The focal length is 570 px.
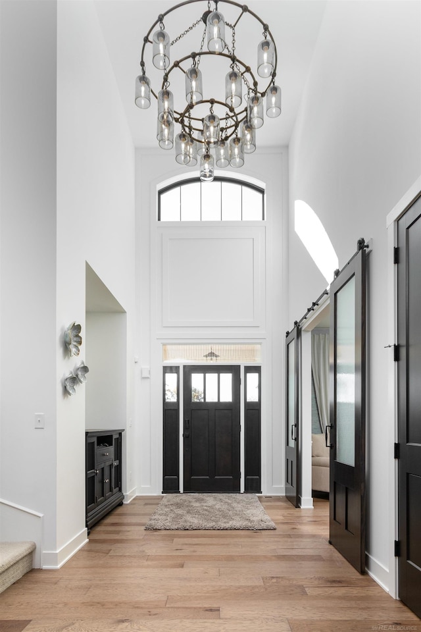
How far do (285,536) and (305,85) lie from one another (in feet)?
18.8

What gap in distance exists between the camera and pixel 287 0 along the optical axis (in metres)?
6.25

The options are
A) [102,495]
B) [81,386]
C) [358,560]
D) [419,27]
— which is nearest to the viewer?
[419,27]

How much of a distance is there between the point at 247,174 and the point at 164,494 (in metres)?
5.36

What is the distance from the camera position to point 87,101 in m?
6.12

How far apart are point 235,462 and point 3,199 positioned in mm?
5797

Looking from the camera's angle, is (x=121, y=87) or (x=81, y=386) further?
(x=121, y=87)

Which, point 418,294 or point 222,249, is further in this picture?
point 222,249

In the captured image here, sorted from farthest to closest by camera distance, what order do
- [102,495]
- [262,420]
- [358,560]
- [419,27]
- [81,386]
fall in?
[262,420]
[102,495]
[81,386]
[358,560]
[419,27]

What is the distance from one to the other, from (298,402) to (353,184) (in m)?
3.53

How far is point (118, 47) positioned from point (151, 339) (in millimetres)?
4342

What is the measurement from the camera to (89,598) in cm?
394

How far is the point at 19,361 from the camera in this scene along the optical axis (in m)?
4.81

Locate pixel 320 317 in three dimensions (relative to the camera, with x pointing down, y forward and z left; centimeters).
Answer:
(2, 705, -135)

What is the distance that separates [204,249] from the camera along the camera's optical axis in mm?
9508

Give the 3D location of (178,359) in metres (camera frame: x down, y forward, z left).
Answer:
(0.71, 9.50, 0.53)

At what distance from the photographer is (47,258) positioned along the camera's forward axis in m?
4.84

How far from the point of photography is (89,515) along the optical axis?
6.06m

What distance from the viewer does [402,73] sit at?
379 centimetres

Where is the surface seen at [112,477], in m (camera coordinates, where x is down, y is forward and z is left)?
(2.08, 7.40, 1.26)

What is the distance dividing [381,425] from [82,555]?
2.86m

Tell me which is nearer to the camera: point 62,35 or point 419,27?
point 419,27

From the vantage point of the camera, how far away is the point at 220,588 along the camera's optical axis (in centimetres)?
417
